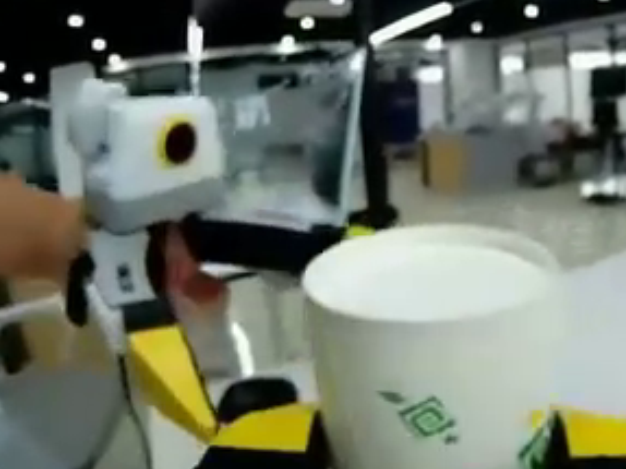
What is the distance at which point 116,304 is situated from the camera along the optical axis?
0.183 metres

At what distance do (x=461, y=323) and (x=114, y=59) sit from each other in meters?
7.057

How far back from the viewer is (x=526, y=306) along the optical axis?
70 mm

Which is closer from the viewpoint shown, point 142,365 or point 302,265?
point 142,365

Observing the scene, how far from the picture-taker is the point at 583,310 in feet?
2.008

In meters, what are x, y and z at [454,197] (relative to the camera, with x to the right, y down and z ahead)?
(1.640, -0.430, 5.189)

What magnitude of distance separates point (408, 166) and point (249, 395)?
5.866 metres

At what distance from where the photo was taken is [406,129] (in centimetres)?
592.7

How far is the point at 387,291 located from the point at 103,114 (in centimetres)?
19.7

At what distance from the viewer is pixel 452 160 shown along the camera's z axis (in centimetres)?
528.1

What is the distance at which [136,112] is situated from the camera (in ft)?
0.711

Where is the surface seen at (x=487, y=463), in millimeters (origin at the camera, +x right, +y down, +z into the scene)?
(30, 44, 75)

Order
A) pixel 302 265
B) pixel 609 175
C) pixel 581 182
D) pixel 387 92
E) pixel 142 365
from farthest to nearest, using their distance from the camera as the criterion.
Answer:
1. pixel 387 92
2. pixel 581 182
3. pixel 609 175
4. pixel 302 265
5. pixel 142 365

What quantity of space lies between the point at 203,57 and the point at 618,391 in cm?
648.2

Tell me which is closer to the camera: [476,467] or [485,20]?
[476,467]

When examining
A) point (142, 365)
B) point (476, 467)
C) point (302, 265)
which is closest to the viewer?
point (476, 467)

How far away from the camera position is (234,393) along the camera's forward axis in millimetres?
509

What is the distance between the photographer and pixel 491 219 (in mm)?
4173

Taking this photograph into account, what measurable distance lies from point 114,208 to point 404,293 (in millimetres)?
179

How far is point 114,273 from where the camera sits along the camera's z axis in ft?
0.656

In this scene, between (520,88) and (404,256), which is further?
(520,88)

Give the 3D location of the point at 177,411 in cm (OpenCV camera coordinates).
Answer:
(-4.7, 5.7, 14.0)

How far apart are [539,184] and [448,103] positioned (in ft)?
5.134
